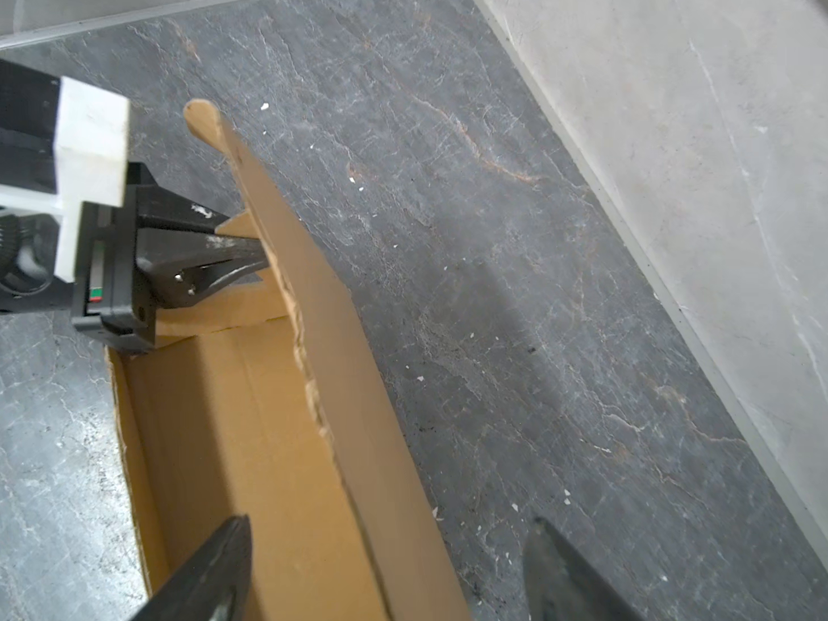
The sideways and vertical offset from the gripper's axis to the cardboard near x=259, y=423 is 0.11 meters left and 0.14 meters down.
